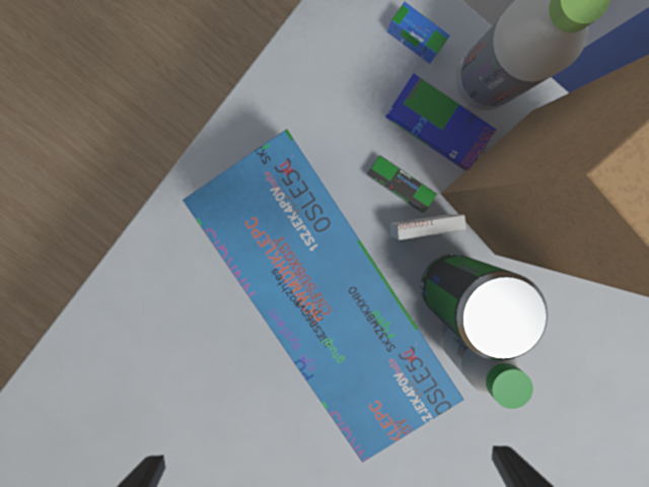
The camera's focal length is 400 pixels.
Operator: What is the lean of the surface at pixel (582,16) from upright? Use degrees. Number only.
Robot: 90
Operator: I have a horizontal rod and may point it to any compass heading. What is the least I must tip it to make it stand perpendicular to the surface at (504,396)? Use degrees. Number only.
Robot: 90
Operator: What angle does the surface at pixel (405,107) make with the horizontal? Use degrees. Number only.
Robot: 0
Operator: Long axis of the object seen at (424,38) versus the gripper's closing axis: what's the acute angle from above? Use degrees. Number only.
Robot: 37
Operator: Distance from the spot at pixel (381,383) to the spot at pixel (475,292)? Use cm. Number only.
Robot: 10
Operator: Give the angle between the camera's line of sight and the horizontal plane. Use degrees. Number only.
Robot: 85
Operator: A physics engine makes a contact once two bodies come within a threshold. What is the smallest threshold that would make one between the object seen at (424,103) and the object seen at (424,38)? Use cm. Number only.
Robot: 2
